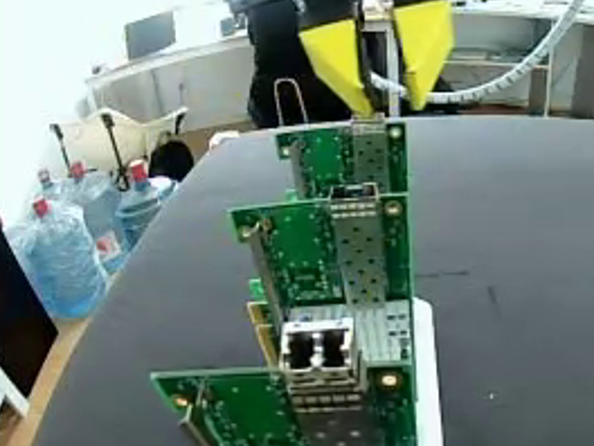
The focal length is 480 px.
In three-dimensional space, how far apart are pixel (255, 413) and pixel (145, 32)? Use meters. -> The Euclidean distance from pixel (255, 413) to pixel (145, 32) measures 2.810 meters.
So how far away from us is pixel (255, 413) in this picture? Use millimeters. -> The distance between the lens and pixel (255, 413) is 112 millimeters.
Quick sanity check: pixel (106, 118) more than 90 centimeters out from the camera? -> yes
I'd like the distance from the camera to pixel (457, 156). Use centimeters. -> The depth of pixel (457, 156) is 53.1 centimeters.
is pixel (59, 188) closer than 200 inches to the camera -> yes
